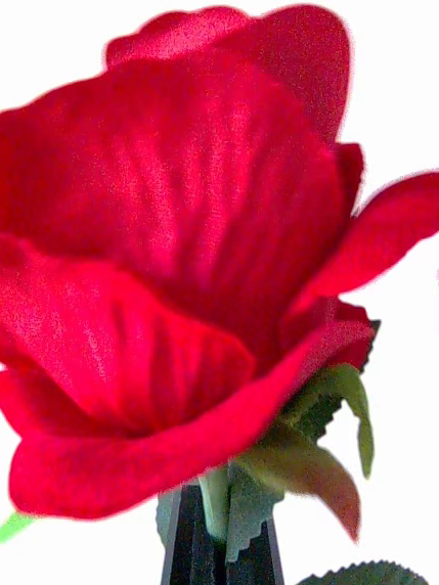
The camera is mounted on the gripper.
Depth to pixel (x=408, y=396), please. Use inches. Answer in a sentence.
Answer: Measured from the camera, pixel (x=408, y=396) is 9.7 inches away.
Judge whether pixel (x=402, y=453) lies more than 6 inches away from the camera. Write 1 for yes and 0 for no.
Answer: 1
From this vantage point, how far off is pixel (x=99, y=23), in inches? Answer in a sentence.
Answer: Relative to the camera, pixel (x=99, y=23) sits at a depth of 9.3 inches.
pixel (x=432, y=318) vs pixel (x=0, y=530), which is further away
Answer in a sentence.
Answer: Given pixel (x=432, y=318) and pixel (x=0, y=530), the farther one from the lens is pixel (x=432, y=318).
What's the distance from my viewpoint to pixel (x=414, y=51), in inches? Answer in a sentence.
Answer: The depth of pixel (x=414, y=51) is 11.2 inches.
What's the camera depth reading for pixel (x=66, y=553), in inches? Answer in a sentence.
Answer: From the lens, pixel (x=66, y=553) is about 7.8 inches away.
